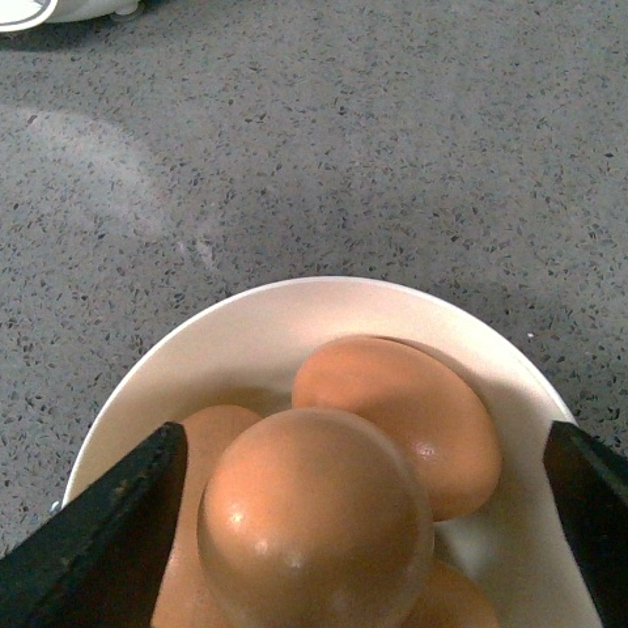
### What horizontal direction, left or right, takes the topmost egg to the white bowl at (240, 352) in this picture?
left

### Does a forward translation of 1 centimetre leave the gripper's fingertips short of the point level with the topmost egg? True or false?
true

